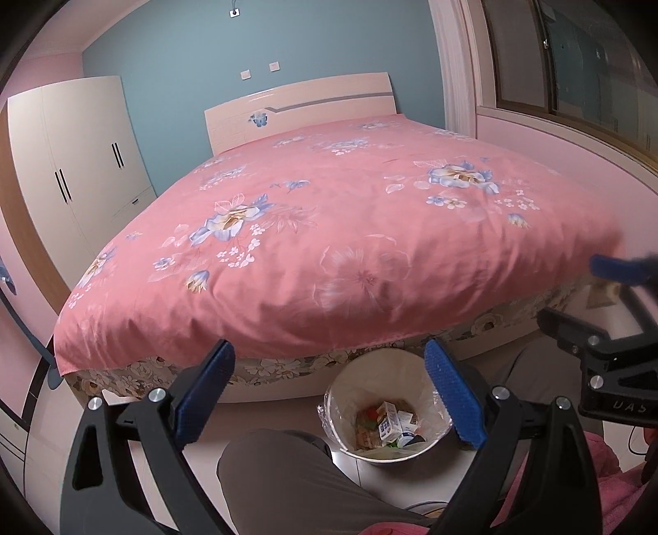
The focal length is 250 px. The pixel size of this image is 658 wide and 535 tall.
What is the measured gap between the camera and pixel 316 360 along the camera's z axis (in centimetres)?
47.6

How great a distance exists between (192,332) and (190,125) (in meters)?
2.510

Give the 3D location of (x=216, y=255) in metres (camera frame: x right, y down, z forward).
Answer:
(-0.229, -0.035, 0.461)

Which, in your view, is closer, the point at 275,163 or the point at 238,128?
the point at 275,163

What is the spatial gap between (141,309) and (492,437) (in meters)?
0.508

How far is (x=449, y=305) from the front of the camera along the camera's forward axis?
0.387 meters

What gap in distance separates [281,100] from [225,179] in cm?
145.6

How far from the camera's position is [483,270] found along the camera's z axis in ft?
1.208

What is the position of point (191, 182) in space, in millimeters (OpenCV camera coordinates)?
(-817, -531, 1226)

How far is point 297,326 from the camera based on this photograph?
0.379 metres

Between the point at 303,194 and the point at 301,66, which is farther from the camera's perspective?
the point at 301,66

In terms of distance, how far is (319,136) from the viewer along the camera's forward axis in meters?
1.496

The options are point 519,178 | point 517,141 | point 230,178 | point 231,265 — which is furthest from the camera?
point 517,141

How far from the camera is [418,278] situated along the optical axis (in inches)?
14.81

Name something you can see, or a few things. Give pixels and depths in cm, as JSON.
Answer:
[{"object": "white trash bin", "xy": [385, 412], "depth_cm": 61.0}, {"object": "grey-trousered knee", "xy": [276, 465], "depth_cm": 22.7}, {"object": "pink floral duvet", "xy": [329, 231], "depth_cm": 43.9}]

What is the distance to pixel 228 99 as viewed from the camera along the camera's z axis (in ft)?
5.999

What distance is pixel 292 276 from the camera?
385 mm

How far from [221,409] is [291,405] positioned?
0.266 metres
